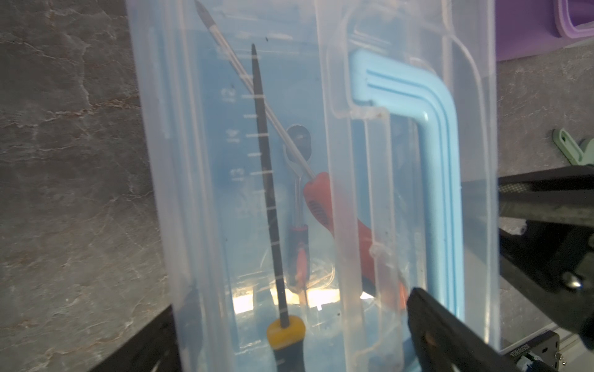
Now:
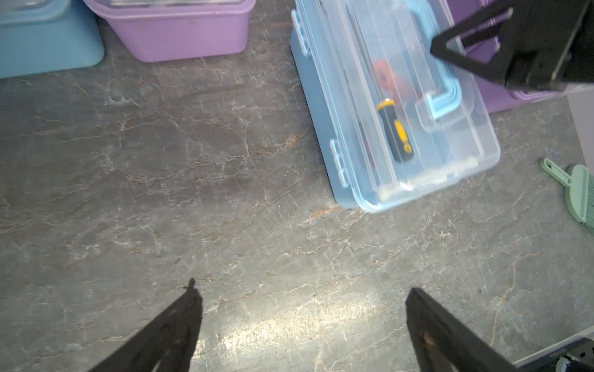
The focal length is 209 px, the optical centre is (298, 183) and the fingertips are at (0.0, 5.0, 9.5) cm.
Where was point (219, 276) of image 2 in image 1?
[46, 319]
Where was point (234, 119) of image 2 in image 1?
[54, 37]
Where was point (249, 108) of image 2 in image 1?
[86, 16]
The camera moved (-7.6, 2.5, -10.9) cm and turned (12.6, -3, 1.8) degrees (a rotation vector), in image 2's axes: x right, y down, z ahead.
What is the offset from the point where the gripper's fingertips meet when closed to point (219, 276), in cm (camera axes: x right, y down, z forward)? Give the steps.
Same point in image 1: (46, 319)
Lens distortion: small
Without the rotation = (46, 319) rotated by (-12.6, 3, -1.8) degrees = (32, 393)
Disparity in x = 32 - 219 = -187 px
Pixels from centre = 32 - 298 = -266 px
Depth = (focal length * move right - pixels from centre * move ahead) / disparity = (209 * (-7.6) - (-266) * (-10.9)) / (-187) = (-1588.4 - 2899.4) / (-187) = -4487.8 / (-187) = 24.0 cm
Right of the camera ~ -9.1 cm
Down from the camera ~ 10.0 cm
From the fingertips = (right, down, depth) - fingertips = (-9.1, 10.0, 24.0) - (0.0, 5.0, 9.5) = (-9.1, 5.0, 14.5) cm
Between the fingers? no
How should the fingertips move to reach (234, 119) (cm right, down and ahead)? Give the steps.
Same point in image 1: (54, 37)
Lens distortion: small
Without the rotation = (54, 37) rotated by (-12.6, 3, -1.8) degrees = (99, 109)
Disparity in x = 99 - 234 = -135 px
Pixels from centre = 99 - 298 = -199 px
Depth = (focal length * move right - pixels from centre * move ahead) / disparity = (209 * (-7.6) - (-199) * (-10.9)) / (-135) = (-1588.4 - 2169.1) / (-135) = -3757.5 / (-135) = 27.8 cm
Right of the camera ~ -8.5 cm
Down from the camera ~ -8.0 cm
From the fingertips = (right, down, depth) - fingertips = (-8.5, -8.0, 27.8) - (0.0, 5.0, 9.5) = (-8.5, -13.0, 18.3) cm
Between the fingers? no
